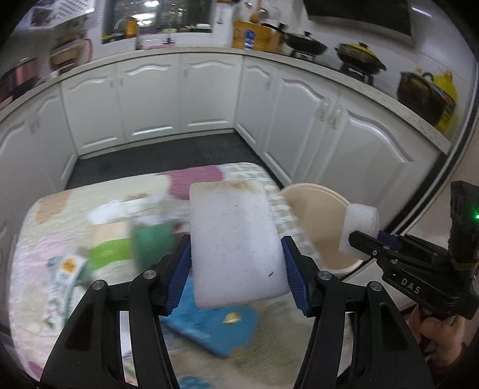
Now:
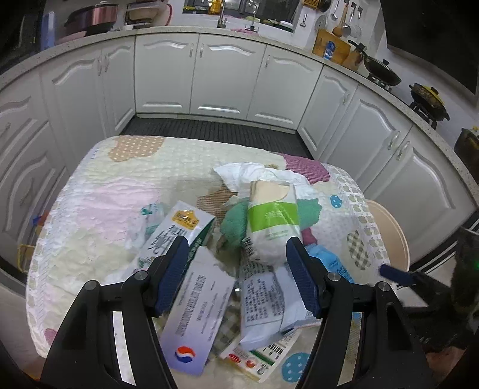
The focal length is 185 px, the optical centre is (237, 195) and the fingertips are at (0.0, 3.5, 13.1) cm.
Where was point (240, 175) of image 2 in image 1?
[105, 216]
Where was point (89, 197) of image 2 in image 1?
[28, 259]
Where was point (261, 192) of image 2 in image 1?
[98, 235]
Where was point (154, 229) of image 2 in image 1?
[56, 277]
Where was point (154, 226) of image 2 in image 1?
[56, 274]
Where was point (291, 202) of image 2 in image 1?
[121, 238]
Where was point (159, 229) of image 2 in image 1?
[56, 276]
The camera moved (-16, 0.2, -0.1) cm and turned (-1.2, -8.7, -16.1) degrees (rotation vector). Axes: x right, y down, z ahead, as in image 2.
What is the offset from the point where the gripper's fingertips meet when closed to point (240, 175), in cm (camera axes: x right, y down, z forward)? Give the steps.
Same point in image 1: (105, 216)
Lens distortion: too large to triangulate
Estimated depth ≈ 24.5 cm
Right of the camera = (x − centre x) × depth / focal length = (240 − 237) × 24.5 / 185 = 0.4 cm
Down from the camera = (y − centre y) × depth / focal length = (175 − 195) × 24.5 / 185 = -2.6 cm
From the fingertips = (right, down, depth) − fingertips = (0.4, -2.6, 24.5) − (0.0, 3.5, 13.1) = (0.4, -6.1, 11.4) cm
Between the fingers? no
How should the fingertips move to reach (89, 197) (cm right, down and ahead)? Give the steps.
Same point in image 1: (28, 259)
Lens distortion: too large to triangulate
Estimated depth ≈ 21.7 cm
Right of the camera ≈ -22.9 cm
Down from the camera ≈ 0.3 cm
From the fingertips = (right, down, depth) − fingertips = (-22.9, 0.3, 21.7) − (0.0, 3.5, 13.1) = (-22.9, -3.2, 8.6) cm
Between the fingers? no
